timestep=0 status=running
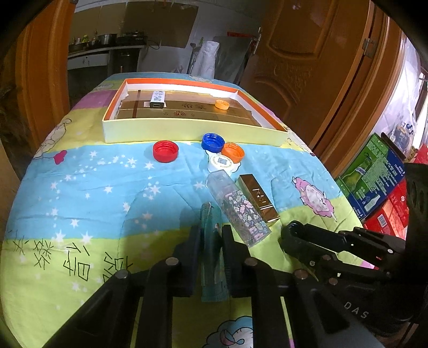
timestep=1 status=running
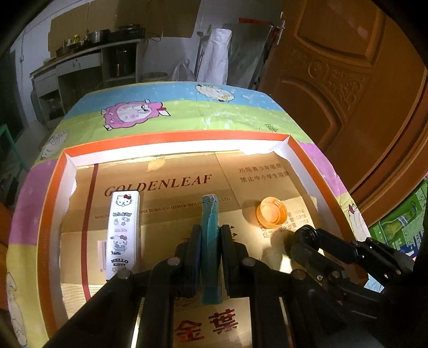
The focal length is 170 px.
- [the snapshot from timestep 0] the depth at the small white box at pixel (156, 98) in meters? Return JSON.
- {"result_m": 0.252}
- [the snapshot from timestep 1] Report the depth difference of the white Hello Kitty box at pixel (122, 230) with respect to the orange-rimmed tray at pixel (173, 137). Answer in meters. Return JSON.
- {"result_m": -0.062}
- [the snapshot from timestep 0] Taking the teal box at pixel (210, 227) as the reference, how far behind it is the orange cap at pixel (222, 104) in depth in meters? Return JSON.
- {"result_m": 0.200}
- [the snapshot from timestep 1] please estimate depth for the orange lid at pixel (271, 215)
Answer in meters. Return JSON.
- {"result_m": 0.150}
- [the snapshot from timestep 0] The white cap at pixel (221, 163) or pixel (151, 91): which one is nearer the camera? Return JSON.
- {"result": "white cap at pixel (221, 163)"}
